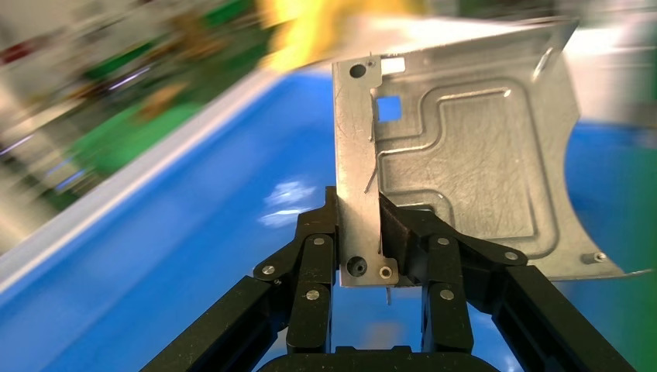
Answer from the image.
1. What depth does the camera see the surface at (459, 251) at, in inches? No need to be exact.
approx. 4 in
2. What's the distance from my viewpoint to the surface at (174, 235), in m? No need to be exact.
approx. 0.34 m
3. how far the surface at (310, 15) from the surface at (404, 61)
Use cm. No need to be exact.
approx. 39 cm
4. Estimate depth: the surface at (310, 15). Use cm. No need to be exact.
approx. 51 cm
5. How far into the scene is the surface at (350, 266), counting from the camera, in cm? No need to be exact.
approx. 15 cm
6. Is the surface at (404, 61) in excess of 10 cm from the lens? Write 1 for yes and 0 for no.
1
